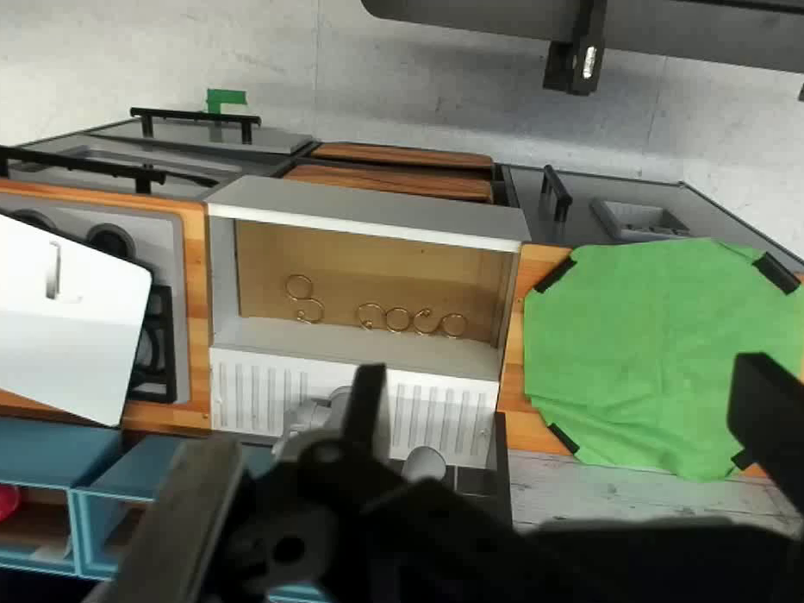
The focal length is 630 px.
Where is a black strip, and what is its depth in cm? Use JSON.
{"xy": [767, 264], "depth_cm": 65.4}
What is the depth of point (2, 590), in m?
0.805
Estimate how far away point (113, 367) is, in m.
0.687
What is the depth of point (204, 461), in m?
0.107
